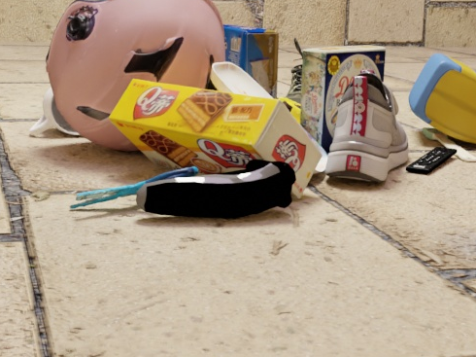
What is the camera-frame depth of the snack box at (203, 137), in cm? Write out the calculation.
Edge pixels: (113, 108), (323, 157)
Real span parallel to the image plane ≈ 24.5 cm
Span in the image = sqrt((323 - 113)^2 + (157 - 108)^2) = 216 px
Focal length ≈ 890 px
Depth = focal length * real span / span in the image = 890 * 24.5 / 216 = 100.9 cm
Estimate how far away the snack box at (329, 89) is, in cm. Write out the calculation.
Edge pixels: (327, 46), (327, 150)
Real span parallel to the image plane ≈ 14.6 cm
Span in the image = 150 - 46 = 104 px
Depth = focal length * real span / span in the image = 890 * 14.6 / 104 = 124.9 cm
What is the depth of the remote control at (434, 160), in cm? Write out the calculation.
Edge pixels: (405, 168), (455, 149)
Real span parallel to the image plane ≈ 7.1 cm
Span in the image = sqrt((455 - 405)^2 + (168 - 149)^2) = 53 px
Depth = focal length * real span / span in the image = 890 * 7.1 / 53 = 119.2 cm
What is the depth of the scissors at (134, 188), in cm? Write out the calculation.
Edge pixels: (76, 201), (198, 171)
Real span parallel to the image plane ≈ 12.7 cm
Span in the image = sqrt((198 - 76)^2 + (201 - 171)^2) = 126 px
Depth = focal length * real span / span in the image = 890 * 12.7 / 126 = 89.7 cm
